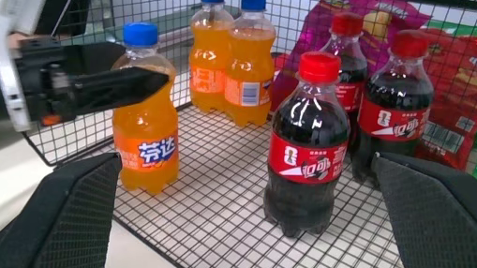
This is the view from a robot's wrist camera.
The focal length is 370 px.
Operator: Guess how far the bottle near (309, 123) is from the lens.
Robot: 274 millimetres.
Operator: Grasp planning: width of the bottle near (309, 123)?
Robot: 57 millimetres.
